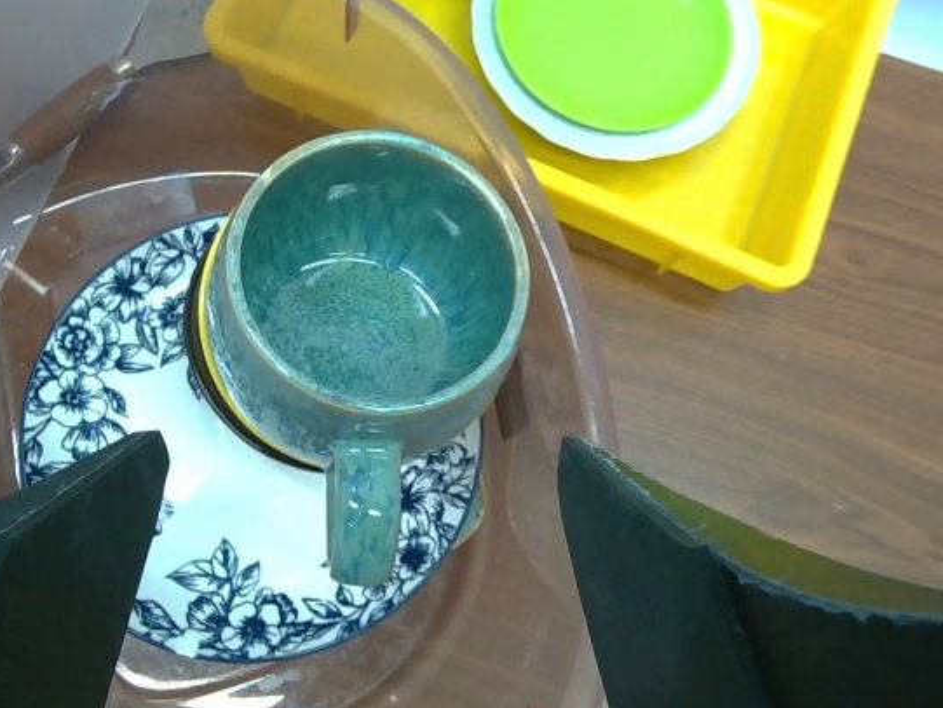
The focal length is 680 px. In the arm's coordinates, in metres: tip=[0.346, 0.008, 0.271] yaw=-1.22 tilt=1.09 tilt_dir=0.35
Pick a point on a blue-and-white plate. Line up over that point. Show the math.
Blue-and-white plate: at (236, 585)
Spot straight below the gripper: (363, 466)
Offset right in the picture ≈ -0.059 m
Offset up in the picture ≈ -0.045 m
Picture right, in the arm's axes = (cos(yaw), sin(yaw)) = (cos(-1.22), sin(-1.22)) = (0.344, -0.939)
Picture up, in the arm's axes = (-sin(yaw), cos(yaw)) = (0.939, 0.344)
Move = offset right · picture right + offset up · picture up = -0.059 · (0.344, -0.939) + (-0.045) · (0.939, 0.344) = (-0.063, 0.040) m
New position = tip + move = (0.346, 0.008) + (-0.063, 0.040) = (0.283, 0.048) m
Distance to move = √((-0.063)² + 0.040²) = 0.075 m
Lined up before the move (within 0.02 m)? 0.075 ≥ 0.02, so no
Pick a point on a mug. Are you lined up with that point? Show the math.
Mug: at (368, 302)
Spot straight below the gripper: (363, 466)
Offset right in the picture ≈ 0.000 m
Offset up in the picture ≈ 0.065 m
Picture right, in the arm's axes = (cos(yaw), sin(yaw)) = (cos(-1.22), sin(-1.22)) = (0.344, -0.939)
Picture up, in the arm's axes = (-sin(yaw), cos(yaw)) = (0.939, 0.344)
Move = offset right · picture right + offset up · picture up = 0.000 · (0.344, -0.939) + 0.065 · (0.939, 0.344) = (0.061, 0.022) m
New position = tip + move = (0.346, 0.008) + (0.061, 0.022) = (0.407, 0.030) m
Distance to move = √(0.061² + 0.022²) = 0.065 m
Lined up (within 0.02 m)? 0.065 ≥ 0.02, so no
